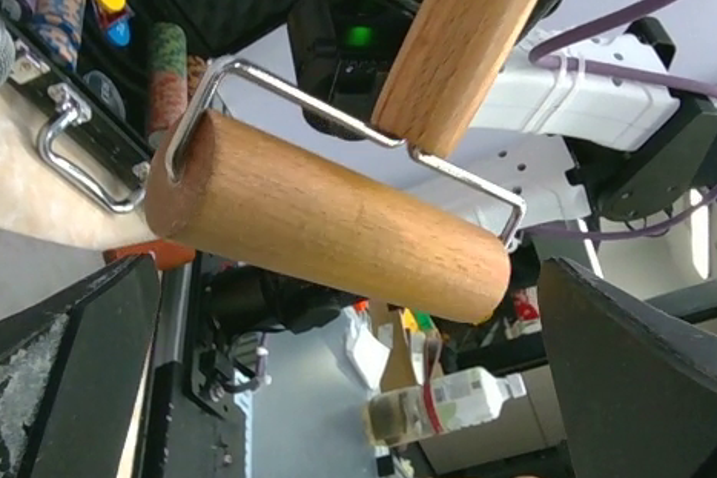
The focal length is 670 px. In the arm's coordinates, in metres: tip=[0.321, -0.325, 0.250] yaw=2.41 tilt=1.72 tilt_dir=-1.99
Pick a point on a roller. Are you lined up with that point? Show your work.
Roller: pixel (261, 203)
Where the gripper would land if it went straight down: (342, 273)
Error right in the image ≈ -0.026 m
Error up in the image ≈ -0.003 m
Image right, in the arm's axes = (cos(yaw), sin(yaw)) = (cos(2.41), sin(2.41)) = (-0.744, 0.668)
Image up, in the arm's axes = (-sin(yaw), cos(yaw)) = (-0.668, -0.744)
Move = error right × image right + error up × image up = -0.026 × (-0.744, 0.668) + (-0.003) × (-0.668, -0.744) = (0.021, -0.015) m
Goal = tip + move = (0.321, -0.325) + (0.021, -0.015) = (0.342, -0.340) m
Distance to move = √(0.021² + (-0.015)²) = 0.026 m
Lined up (within 0.02 m)? 0.026 ≥ 0.02, so no
